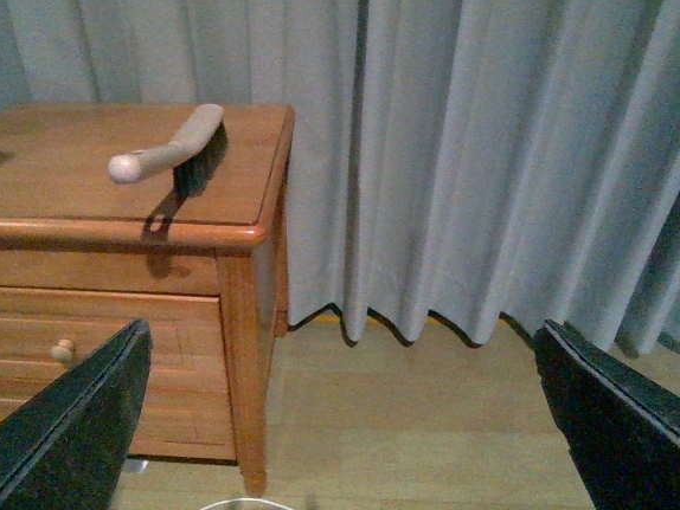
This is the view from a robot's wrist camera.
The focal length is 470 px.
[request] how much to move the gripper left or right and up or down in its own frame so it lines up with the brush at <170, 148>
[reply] 12.8 cm to the left, then 8.0 cm down.
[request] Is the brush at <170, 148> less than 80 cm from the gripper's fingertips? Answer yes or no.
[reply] Yes.
